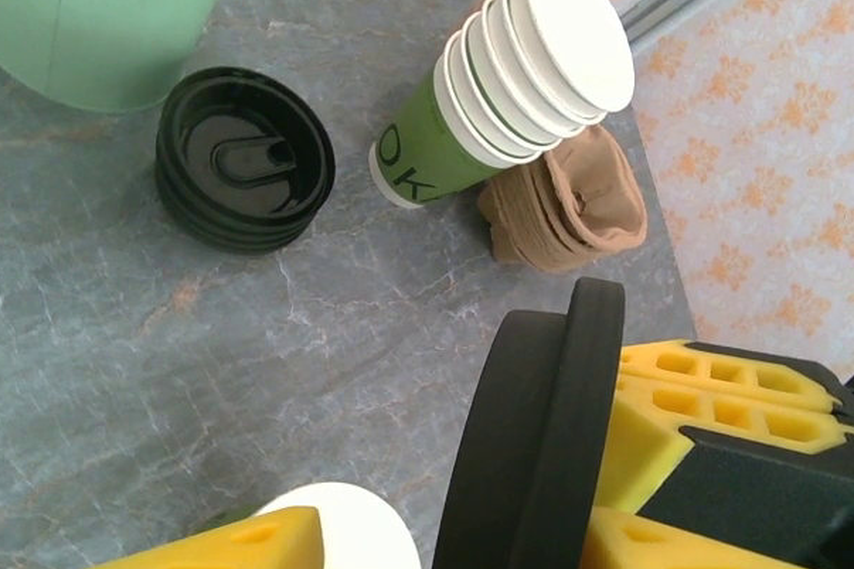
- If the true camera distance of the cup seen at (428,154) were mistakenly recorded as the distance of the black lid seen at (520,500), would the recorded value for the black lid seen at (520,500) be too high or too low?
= too high
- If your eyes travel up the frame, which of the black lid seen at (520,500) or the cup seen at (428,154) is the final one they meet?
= the cup
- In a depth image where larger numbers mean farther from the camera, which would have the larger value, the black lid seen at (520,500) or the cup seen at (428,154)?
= the cup
